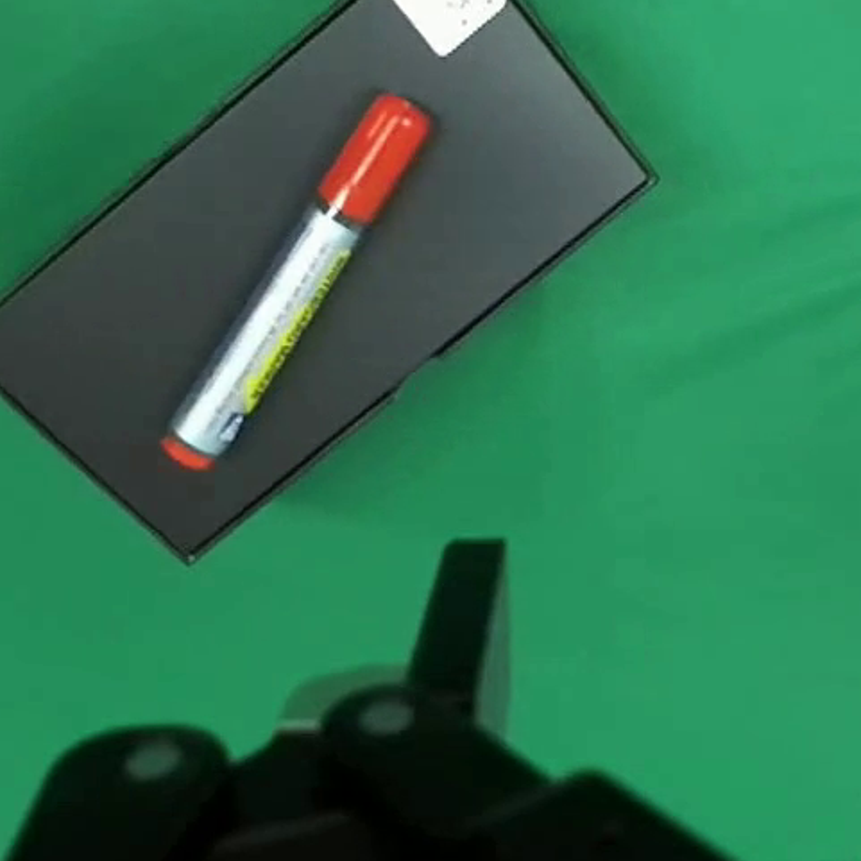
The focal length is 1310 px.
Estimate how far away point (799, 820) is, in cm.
60.8
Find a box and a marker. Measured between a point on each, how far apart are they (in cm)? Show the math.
Box: pixel (93, 342), depth ~ 40.4 cm
Marker: pixel (389, 136), depth ~ 38.2 cm
Offset in the image plane ~ 11.1 cm
Depth offset = 40.4 - 38.2 = 2.2 cm
Straight-line distance = sqrt(offset in the image plane**2 + depth offset**2) = sqrt(11.1**2 + 2.2**2) = 11.3 cm
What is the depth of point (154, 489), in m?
0.42
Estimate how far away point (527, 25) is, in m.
0.39
